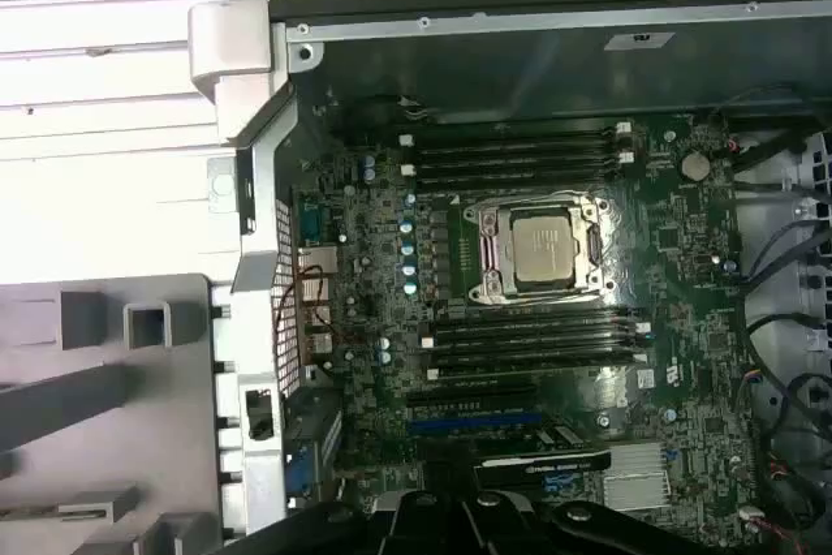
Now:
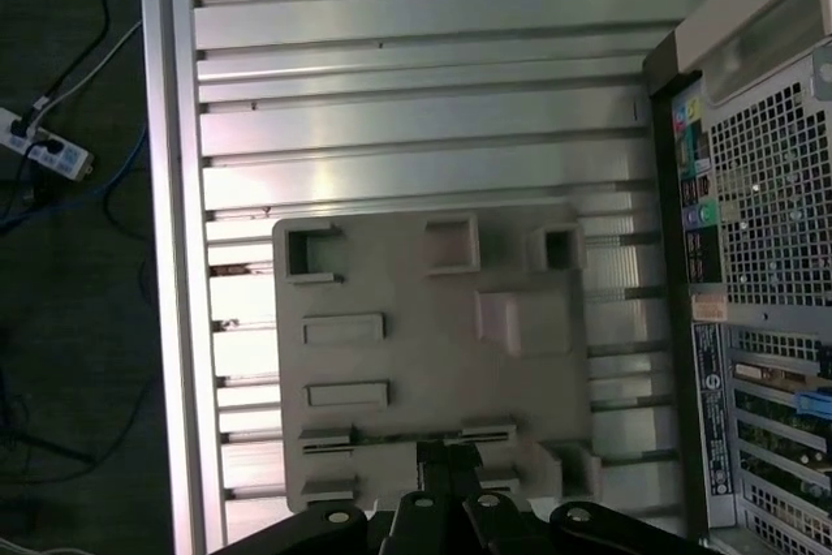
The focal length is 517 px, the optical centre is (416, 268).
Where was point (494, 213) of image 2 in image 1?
[121, 283]
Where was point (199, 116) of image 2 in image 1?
out of view
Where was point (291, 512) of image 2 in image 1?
out of view
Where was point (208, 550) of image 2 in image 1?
out of view
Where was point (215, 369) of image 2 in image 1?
out of view
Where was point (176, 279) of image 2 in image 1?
out of view
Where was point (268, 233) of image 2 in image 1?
out of view
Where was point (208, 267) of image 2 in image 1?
out of view
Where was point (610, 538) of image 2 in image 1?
on the gripper
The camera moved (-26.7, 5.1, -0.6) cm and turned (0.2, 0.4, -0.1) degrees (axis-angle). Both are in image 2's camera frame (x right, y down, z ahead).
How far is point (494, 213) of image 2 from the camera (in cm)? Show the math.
In image 1: (121, 283)
Lens distortion: small
Without the rotation = (121, 283) rotated by (-0.2, -0.4, 0.1) degrees = (116, 284)
Disparity in x = 116 - 494 = -378 px
Pixels from centre = 116 - 416 = -300 px
Depth = (focal length * move right - pixels from centre * move ahead) / disparity = (517 * (-26.7) - (-300) * (-0.6)) / (-378) = (-13803.9 - 180) / (-378) = -13983.9 / (-378) = 37.0 cm
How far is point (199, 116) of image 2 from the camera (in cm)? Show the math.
In image 1: out of view, so can't triangulate
Depth ~ 37.2 cm
